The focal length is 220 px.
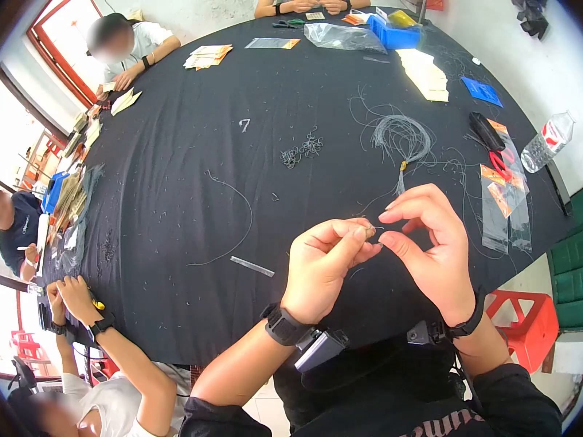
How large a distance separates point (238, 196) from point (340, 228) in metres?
0.207

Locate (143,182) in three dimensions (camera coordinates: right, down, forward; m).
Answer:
(-0.345, -0.085, 0.429)

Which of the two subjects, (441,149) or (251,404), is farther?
(251,404)

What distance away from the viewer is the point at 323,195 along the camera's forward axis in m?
0.350

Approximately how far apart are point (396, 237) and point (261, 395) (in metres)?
1.172

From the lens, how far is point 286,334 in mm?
214

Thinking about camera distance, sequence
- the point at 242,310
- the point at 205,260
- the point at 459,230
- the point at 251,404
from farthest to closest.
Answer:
the point at 251,404, the point at 205,260, the point at 242,310, the point at 459,230

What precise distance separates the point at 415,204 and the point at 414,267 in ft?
0.200

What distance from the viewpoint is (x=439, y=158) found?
1.126 ft

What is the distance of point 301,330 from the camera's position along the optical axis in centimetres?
21.6

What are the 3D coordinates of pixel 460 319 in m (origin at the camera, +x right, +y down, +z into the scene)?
(0.185, 0.111, 0.173)

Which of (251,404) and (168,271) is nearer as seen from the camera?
(168,271)

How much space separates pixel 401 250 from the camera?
0.629 ft

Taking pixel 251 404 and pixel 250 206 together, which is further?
pixel 251 404

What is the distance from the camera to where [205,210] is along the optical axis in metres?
0.376

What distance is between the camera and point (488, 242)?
0.903 ft

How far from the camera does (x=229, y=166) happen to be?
39.9cm

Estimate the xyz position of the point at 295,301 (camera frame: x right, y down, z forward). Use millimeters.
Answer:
(4, 86, 221)

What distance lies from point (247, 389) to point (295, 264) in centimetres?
18.3

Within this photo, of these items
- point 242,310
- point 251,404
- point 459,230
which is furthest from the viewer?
point 251,404

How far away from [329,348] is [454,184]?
34.5cm

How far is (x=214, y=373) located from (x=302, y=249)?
20.3 cm

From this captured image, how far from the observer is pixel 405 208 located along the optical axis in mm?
185
